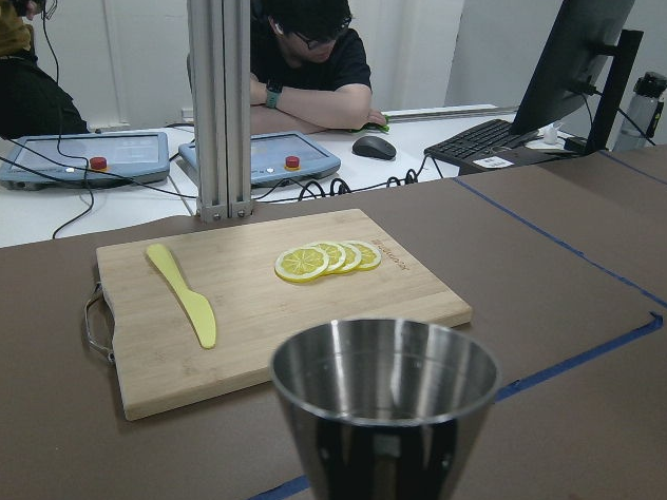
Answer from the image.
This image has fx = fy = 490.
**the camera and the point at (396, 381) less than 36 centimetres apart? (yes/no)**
Yes.

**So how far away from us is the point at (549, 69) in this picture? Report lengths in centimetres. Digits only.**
91.1

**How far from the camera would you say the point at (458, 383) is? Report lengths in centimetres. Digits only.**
15.2

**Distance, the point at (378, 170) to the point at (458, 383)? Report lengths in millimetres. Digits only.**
993

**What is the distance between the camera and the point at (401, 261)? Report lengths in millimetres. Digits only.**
561

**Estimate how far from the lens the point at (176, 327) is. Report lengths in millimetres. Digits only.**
432

